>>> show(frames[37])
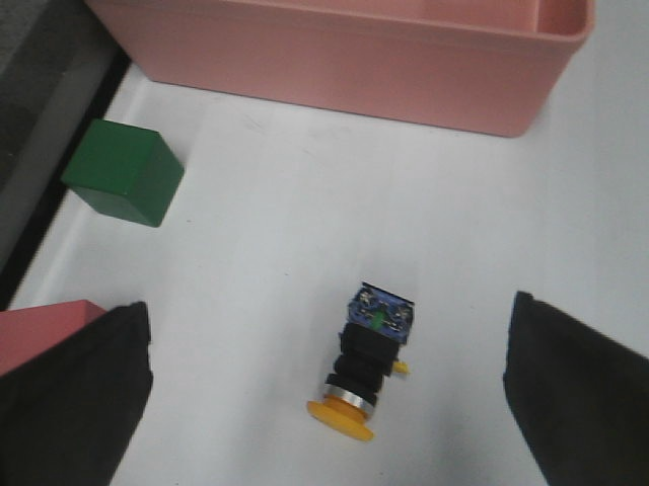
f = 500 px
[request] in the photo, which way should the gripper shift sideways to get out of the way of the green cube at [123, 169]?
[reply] right
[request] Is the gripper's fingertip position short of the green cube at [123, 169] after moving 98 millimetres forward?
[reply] yes
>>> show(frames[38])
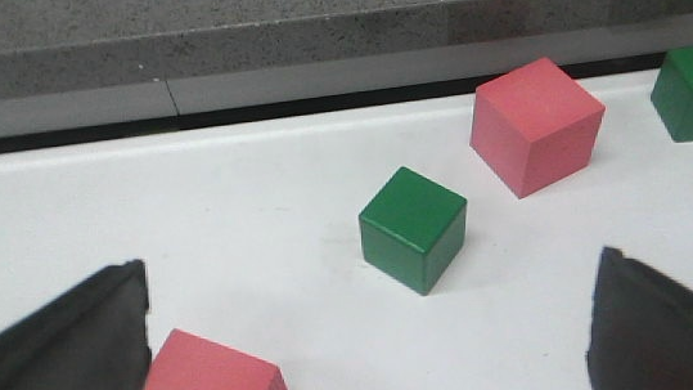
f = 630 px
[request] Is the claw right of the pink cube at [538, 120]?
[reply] no
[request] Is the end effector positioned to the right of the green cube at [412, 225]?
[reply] no
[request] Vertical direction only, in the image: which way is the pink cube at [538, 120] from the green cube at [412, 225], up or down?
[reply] up
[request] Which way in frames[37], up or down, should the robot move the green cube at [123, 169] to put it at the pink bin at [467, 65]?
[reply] up
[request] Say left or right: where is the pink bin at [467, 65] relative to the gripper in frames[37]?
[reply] right
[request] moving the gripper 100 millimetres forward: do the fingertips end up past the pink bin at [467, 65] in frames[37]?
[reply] no
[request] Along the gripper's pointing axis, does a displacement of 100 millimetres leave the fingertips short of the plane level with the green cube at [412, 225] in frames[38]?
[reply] yes
